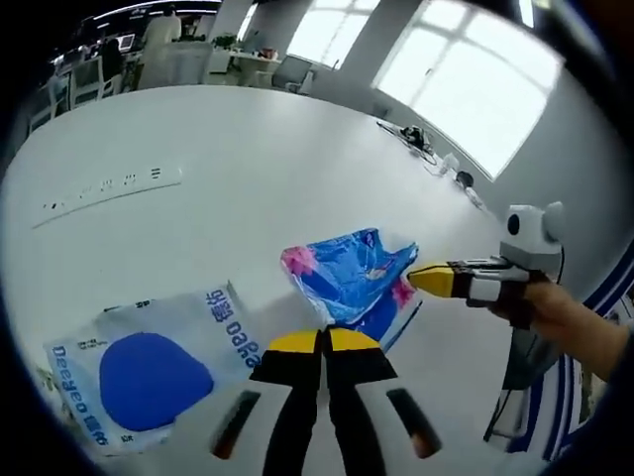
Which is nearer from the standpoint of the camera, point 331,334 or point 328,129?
point 331,334

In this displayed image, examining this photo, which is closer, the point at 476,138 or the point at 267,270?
the point at 267,270

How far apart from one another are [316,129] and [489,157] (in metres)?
1.814

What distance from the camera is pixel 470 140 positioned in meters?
1.474

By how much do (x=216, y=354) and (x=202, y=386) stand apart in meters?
0.029

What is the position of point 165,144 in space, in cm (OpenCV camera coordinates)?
(-27.4, -15.8, 26.0)

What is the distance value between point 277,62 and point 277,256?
3.196 metres

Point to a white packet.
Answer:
(149,362)

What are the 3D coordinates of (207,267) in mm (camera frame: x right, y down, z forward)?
(-113, 31, 180)

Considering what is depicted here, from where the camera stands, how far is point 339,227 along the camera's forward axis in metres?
0.297

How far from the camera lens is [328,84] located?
2.199 meters

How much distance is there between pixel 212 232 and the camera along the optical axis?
0.206m

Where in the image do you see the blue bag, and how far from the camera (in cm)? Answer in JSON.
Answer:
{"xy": [349, 281], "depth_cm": 15.2}

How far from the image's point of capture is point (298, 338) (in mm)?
107

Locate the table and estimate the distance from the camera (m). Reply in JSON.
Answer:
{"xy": [228, 159], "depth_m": 0.297}

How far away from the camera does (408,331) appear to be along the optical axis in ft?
0.737

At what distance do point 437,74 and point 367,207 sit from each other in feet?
7.311

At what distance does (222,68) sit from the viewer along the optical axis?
3.055 meters

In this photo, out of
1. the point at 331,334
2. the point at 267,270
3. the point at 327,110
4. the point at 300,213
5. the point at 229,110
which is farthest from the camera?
the point at 327,110

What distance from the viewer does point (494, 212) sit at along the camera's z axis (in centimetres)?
144.7
